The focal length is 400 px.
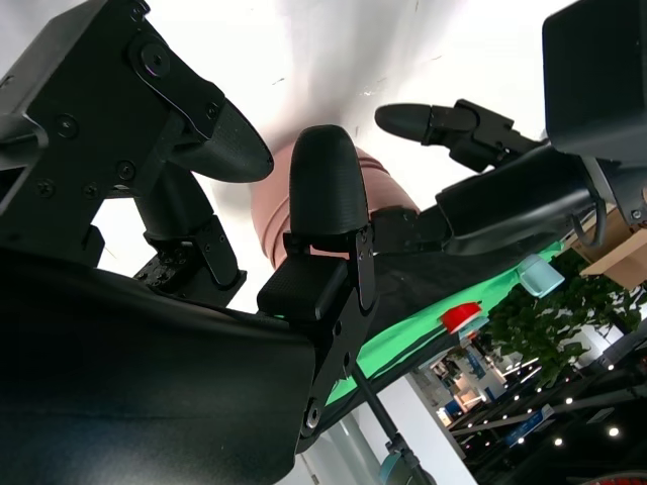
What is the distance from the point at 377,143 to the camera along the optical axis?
0.410m

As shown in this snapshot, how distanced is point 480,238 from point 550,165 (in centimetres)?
5.9

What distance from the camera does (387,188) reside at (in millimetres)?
318

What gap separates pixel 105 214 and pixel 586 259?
2.012m

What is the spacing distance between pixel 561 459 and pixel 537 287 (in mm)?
5267

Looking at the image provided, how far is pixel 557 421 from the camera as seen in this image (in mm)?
5267

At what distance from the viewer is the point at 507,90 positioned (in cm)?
48.4

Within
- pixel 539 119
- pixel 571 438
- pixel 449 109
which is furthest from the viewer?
pixel 571 438

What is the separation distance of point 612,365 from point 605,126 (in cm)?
646.8

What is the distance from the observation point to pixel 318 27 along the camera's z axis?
0.853ft

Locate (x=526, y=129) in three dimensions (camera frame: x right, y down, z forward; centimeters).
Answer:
(31.1, -18.0, 61.4)

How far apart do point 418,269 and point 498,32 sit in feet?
1.926

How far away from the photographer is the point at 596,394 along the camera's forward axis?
5109 mm

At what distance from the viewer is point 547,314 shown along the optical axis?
317.5 centimetres

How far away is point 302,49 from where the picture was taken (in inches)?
10.45

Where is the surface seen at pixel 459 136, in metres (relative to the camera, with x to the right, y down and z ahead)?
(0.092, -0.075, 0.274)

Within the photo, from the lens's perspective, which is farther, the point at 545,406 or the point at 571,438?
the point at 545,406

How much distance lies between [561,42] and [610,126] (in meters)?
0.034

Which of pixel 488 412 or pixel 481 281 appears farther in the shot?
pixel 488 412

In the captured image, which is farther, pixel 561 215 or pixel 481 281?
pixel 481 281

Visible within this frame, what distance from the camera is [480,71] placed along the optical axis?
41.7 centimetres

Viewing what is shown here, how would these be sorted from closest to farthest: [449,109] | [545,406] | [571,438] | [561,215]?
[561,215] → [449,109] → [571,438] → [545,406]

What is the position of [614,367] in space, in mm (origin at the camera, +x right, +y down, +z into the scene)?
(3777, 1596, 5164)
